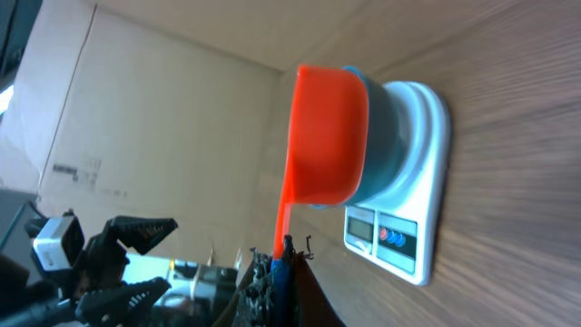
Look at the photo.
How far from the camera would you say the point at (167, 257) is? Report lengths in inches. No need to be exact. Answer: In camera coordinates, the point at (167, 257) has a depth of 42 in.
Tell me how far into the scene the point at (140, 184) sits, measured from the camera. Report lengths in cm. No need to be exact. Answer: The distance between the lens and the point at (140, 184) is 102 cm.
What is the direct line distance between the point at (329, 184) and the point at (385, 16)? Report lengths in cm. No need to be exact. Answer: Taking depth into account, the point at (329, 184) and the point at (385, 16) are 47 cm apart.
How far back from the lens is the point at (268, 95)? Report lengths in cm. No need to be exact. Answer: The point at (268, 95) sits 111 cm from the camera.
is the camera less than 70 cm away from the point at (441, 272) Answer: Yes.
